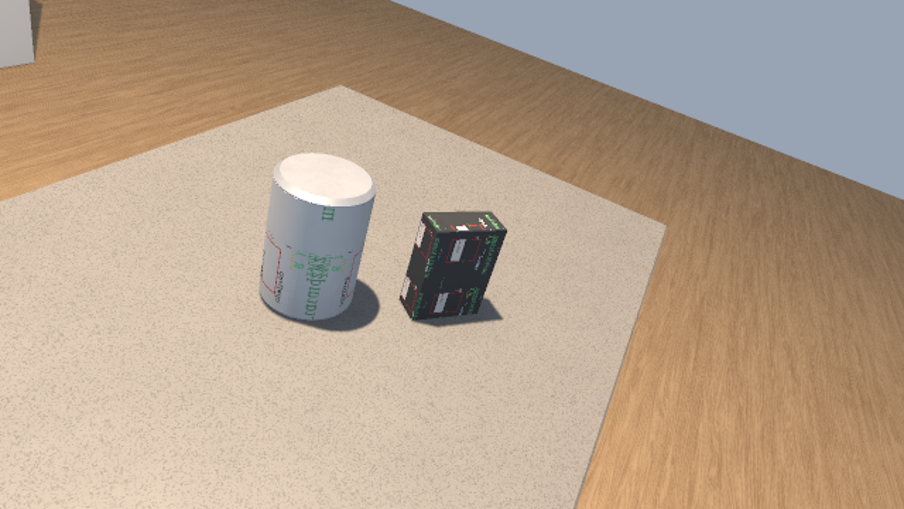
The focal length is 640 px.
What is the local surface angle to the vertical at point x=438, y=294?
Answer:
0°
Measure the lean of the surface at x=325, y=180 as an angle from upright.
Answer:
90°
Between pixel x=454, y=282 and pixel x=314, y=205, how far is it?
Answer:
0.14m
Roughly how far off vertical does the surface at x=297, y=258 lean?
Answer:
0°
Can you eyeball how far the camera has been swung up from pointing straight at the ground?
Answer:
58°
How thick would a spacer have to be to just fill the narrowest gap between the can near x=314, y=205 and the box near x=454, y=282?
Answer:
0.04m
